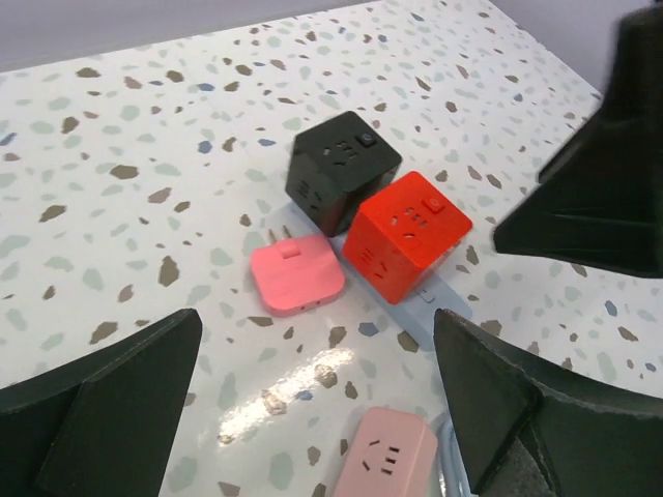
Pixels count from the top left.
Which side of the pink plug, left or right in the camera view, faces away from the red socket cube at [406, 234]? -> Left.
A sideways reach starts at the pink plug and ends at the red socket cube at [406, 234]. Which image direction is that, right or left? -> Right.
